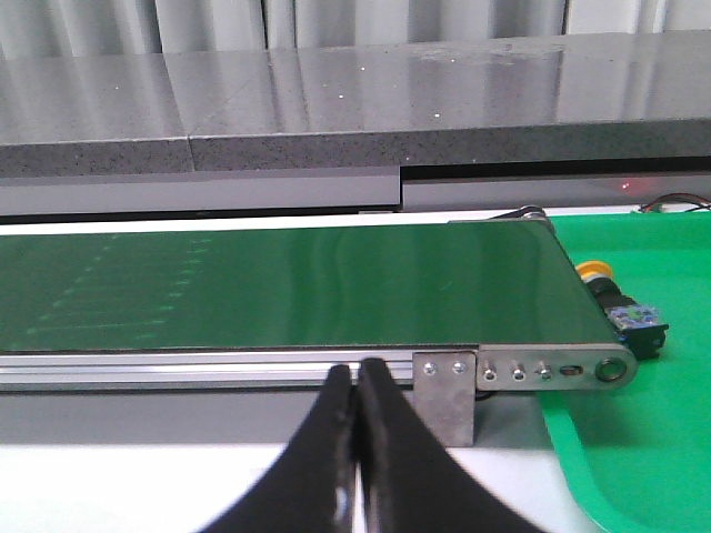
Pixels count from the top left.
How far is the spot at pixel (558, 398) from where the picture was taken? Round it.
12 inches
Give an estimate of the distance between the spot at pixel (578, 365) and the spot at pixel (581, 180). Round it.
14 inches
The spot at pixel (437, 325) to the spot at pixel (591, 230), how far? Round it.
10 inches
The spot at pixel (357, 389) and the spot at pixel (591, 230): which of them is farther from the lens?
The spot at pixel (591, 230)
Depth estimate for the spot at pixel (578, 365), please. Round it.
11 inches
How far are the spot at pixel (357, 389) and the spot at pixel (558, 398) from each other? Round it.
10 inches
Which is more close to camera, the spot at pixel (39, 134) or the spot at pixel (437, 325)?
The spot at pixel (437, 325)
